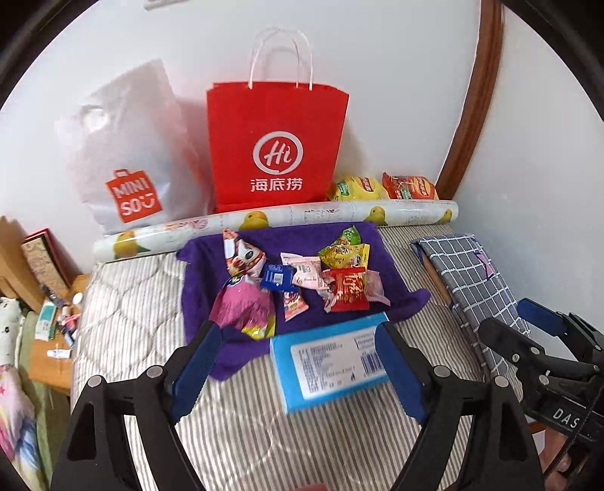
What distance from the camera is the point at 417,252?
0.451m

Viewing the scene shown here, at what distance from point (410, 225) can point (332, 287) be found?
1.075 feet

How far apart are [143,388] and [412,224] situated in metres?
0.588

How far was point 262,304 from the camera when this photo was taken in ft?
0.964

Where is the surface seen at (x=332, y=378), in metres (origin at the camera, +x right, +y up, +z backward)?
(0.037, -0.127, -0.229)

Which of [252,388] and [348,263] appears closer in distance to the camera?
[252,388]

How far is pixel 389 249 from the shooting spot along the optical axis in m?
0.465

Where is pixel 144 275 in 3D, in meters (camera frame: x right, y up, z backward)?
(-0.277, -0.024, -0.352)

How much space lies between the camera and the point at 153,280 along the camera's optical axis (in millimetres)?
350

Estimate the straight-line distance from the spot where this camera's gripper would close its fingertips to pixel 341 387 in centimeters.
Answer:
14.5

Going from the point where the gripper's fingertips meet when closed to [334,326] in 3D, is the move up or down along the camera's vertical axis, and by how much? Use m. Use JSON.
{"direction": "down", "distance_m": 0.044}

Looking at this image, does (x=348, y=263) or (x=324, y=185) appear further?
(x=324, y=185)

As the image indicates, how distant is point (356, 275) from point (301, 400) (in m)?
0.199

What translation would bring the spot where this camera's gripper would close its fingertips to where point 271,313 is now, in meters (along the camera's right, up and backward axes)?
(-0.036, -0.037, -0.190)

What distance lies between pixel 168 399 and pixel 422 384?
8.9cm

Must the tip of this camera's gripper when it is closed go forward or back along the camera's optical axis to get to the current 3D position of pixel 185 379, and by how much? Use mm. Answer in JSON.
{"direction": "back", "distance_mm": 59}

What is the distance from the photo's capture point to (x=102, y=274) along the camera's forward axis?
13.17 inches

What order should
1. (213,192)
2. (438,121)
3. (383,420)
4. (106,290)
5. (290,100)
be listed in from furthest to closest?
(438,121), (213,192), (106,290), (290,100), (383,420)

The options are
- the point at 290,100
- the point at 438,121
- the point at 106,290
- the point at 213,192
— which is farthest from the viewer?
the point at 438,121

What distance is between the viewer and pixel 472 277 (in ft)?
1.309

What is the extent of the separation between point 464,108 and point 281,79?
1.818 feet

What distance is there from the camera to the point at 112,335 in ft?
0.884

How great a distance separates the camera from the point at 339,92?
295 millimetres

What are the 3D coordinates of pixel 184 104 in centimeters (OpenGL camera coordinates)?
(-21.9, 30.5, -33.2)

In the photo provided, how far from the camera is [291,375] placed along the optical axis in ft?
0.747

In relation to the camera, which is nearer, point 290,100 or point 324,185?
point 290,100

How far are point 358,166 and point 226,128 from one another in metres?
0.374
